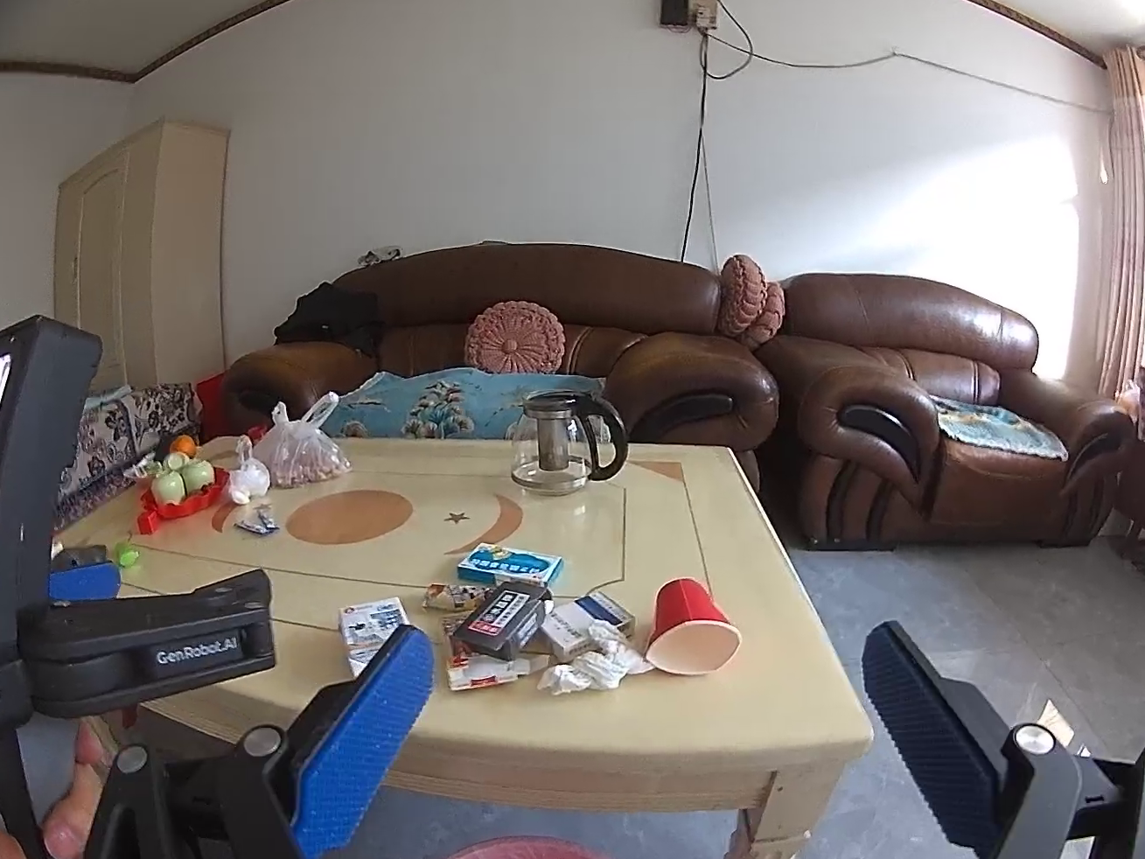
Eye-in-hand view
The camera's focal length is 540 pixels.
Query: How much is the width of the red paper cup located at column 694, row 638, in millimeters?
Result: About 79 mm.
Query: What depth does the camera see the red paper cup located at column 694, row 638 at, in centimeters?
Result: About 45.6 cm.
